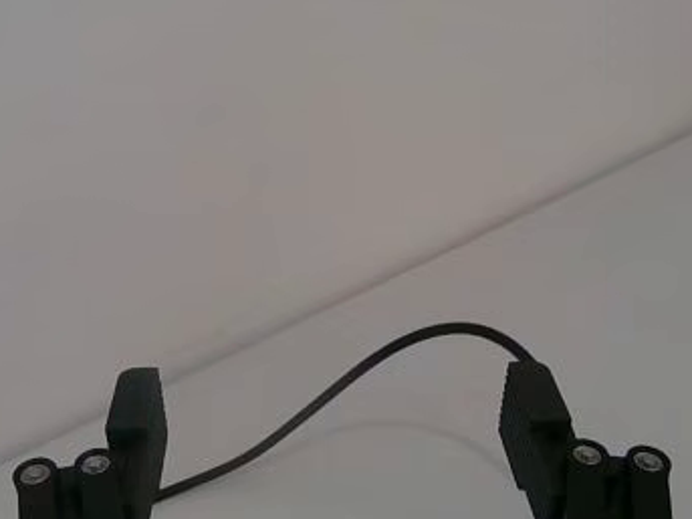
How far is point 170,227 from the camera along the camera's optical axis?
0.427 m

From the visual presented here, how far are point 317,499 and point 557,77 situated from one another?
0.335 metres

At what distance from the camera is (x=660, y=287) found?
0.486 meters

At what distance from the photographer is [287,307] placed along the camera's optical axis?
490mm

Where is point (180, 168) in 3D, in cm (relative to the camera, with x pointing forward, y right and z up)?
(42.1, -8.8, 4.8)

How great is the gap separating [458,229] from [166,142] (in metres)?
0.222

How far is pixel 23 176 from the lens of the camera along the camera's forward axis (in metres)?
0.378

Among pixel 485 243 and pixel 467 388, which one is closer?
pixel 467 388

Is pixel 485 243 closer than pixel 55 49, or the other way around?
pixel 55 49

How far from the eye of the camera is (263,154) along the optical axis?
44.5 cm

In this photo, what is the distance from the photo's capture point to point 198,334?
45.9 centimetres

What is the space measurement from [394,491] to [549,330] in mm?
149

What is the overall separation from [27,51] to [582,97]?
0.374 m

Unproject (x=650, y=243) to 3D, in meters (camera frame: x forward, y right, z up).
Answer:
(0.536, 0.201, 0.010)

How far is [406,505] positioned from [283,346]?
158 mm

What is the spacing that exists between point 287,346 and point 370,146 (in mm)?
131

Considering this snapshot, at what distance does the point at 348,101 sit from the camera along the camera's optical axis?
464mm

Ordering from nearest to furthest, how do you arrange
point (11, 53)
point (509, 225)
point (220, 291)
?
point (11, 53)
point (220, 291)
point (509, 225)

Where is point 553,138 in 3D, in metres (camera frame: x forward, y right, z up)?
(0.569, 0.145, 0.084)

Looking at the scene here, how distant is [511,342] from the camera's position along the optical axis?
1.483 ft

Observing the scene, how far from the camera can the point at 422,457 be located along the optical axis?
0.384 m

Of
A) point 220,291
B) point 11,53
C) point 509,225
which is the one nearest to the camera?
point 11,53
